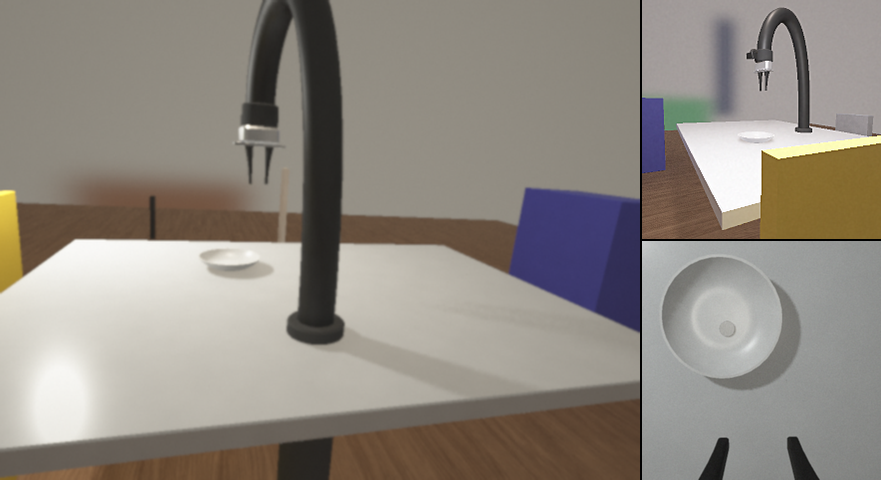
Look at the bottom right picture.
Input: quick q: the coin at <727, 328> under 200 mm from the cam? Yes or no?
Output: no
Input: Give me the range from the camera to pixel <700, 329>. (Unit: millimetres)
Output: 304 mm
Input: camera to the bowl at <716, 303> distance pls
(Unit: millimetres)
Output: 300 mm
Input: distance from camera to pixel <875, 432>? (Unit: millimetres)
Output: 338 mm
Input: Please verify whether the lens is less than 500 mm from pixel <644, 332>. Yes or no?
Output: yes
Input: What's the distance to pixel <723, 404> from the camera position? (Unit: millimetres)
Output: 324 mm
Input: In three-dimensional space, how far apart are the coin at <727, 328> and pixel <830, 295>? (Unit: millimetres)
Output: 135 mm
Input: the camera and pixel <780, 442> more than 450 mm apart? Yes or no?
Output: no
